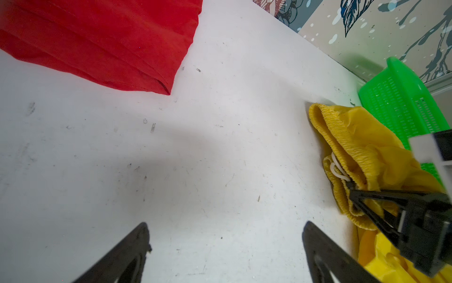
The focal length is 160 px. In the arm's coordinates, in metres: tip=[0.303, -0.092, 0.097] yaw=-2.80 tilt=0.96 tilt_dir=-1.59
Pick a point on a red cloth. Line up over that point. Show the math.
Red cloth: pixel (121, 43)
Going straight down, the gripper lands at: (185, 222)
Gap right in the image ≈ -0.088 m
Gap up in the image ≈ 0.155 m
Image right, in the arm's axes = (cos(yaw), sin(yaw)) = (cos(-2.80), sin(-2.80)) = (-0.942, -0.335)
Image up, in the arm's axes = (-sin(yaw), cos(yaw)) = (0.335, -0.942)
Move = gap right × image right + gap up × image up = -0.088 × (-0.942, -0.335) + 0.155 × (0.335, -0.942) = (0.135, -0.117) m
Goal = tip + move = (0.303, -0.092) + (0.135, -0.117) = (0.438, -0.209) m
Distance to move = √(0.135² + (-0.117)²) = 0.179 m
Lined up before the move (within 0.02 m)? 0.179 ≥ 0.02, so no
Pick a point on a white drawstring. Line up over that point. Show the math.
White drawstring: pixel (335, 163)
Going straight down, the gripper lands at: (185, 222)
Gap right in the image ≈ 0.255 m
Gap up in the image ≈ 0.080 m
Image right, in the arm's axes = (cos(yaw), sin(yaw)) = (cos(-2.80), sin(-2.80)) = (-0.942, -0.335)
Image up, in the arm's axes = (-sin(yaw), cos(yaw)) = (0.335, -0.942)
Move = gap right × image right + gap up × image up = 0.255 × (-0.942, -0.335) + 0.080 × (0.335, -0.942) = (-0.213, -0.161) m
Goal = tip + move = (0.303, -0.092) + (-0.213, -0.161) = (0.090, -0.253) m
Distance to move = √((-0.213)² + (-0.161)²) = 0.267 m
Lined up before the move (within 0.02 m)? 0.267 ≥ 0.02, so no
